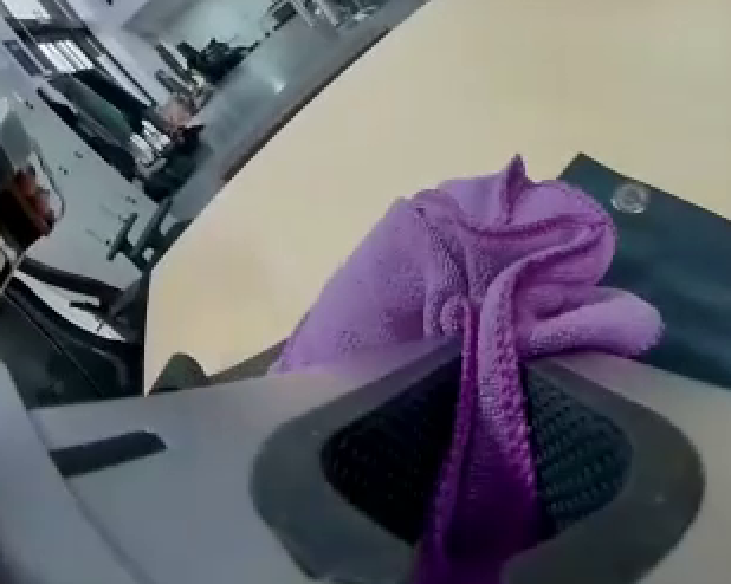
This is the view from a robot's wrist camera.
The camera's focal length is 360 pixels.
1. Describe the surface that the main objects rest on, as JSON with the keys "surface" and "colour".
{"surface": "tabletop", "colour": "pale yellow"}
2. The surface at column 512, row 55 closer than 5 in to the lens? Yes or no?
no
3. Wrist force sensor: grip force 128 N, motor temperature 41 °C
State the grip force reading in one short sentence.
The grip force is 128 N.
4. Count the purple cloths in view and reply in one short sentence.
There is one purple cloth.
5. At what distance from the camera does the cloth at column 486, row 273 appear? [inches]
4.2 in
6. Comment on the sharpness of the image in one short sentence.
The image is somewhat soft, and the background is blurry.
